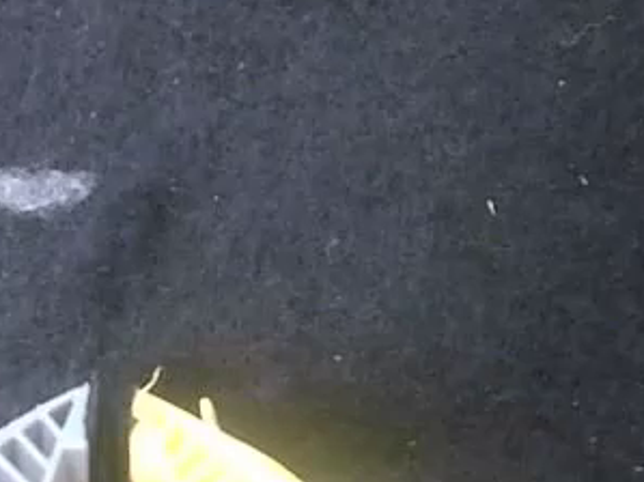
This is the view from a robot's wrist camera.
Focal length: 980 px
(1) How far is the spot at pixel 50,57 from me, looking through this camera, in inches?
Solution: 5.3 inches
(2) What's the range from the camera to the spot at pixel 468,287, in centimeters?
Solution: 13.9 centimeters
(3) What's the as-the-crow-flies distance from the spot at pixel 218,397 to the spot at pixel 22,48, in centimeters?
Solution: 5.6 centimeters
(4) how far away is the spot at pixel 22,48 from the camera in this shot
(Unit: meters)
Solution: 0.133 meters
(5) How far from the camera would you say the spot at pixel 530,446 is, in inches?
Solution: 5.4 inches
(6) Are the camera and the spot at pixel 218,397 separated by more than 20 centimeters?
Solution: no
